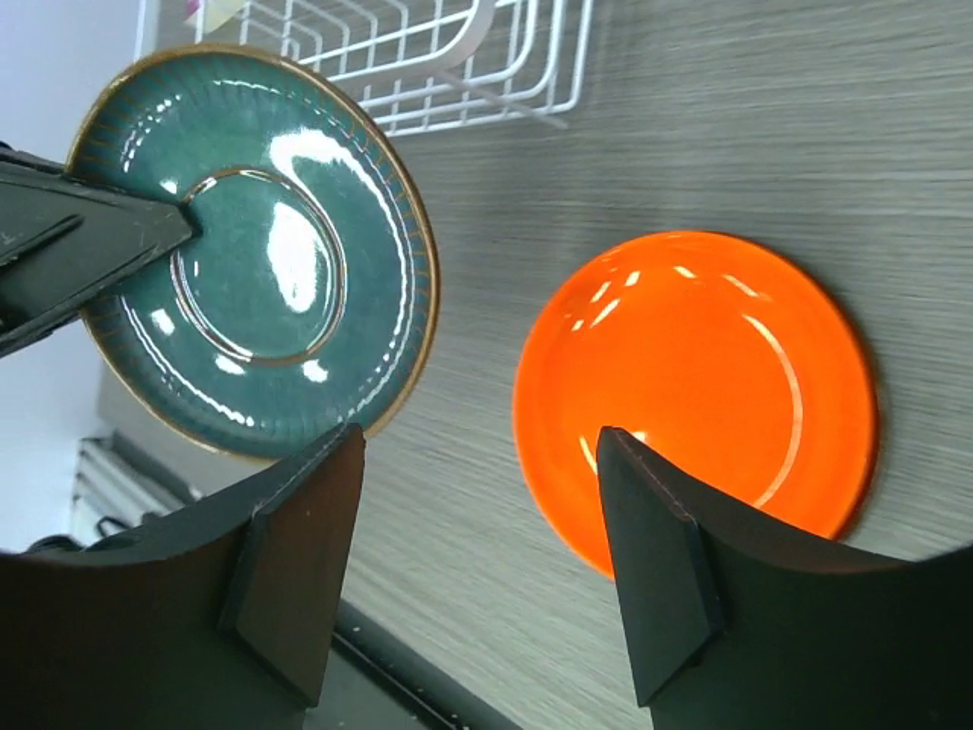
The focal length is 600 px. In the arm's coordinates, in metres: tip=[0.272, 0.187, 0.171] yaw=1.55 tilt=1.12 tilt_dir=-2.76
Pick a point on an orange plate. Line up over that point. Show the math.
Orange plate: pixel (700, 388)
Going straight down, the gripper lands at: (686, 432)
Offset right in the picture ≈ 0.008 m
Offset up in the picture ≈ 0.018 m
Picture right, in the arm's axes = (cos(yaw), sin(yaw)) = (cos(1.55), sin(1.55)) = (0.021, 1.000)
Picture up, in the arm's axes = (-sin(yaw), cos(yaw)) = (-1.000, 0.021)
Move = offset right × picture right + offset up × picture up = 0.008 × (0.021, 1.000) + 0.018 × (-1.000, 0.021) = (-0.018, 0.008) m
Target = tip + move = (0.272, 0.187) + (-0.018, 0.008) = (0.254, 0.195) m
Distance to move = √((-0.018)² + 0.008²) = 0.01970 m
Already lined up (within 0.02 m)? 0.01970 < 0.02, so yes
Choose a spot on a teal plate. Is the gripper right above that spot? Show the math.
Teal plate: pixel (260, 251)
Going straight down, the gripper lands at: (686, 432)
Offset right in the picture ≈ -0.087 m
Offset up in the picture ≈ 0.060 m
Picture right, in the arm's axes = (cos(yaw), sin(yaw)) = (cos(1.55), sin(1.55)) = (0.021, 1.000)
Picture up, in the arm's axes = (-sin(yaw), cos(yaw)) = (-1.000, 0.021)
Move = offset right × picture right + offset up × picture up = -0.087 × (0.021, 1.000) + 0.060 × (-1.000, 0.021) = (-0.062, -0.086) m
Target = tip + move = (0.272, 0.187) + (-0.062, -0.086) = (0.210, 0.101) m
Distance to move = √((-0.062)² + (-0.086)²) = 0.106 m
Lined up (within 0.02 m)? 0.106 ≥ 0.02, so no
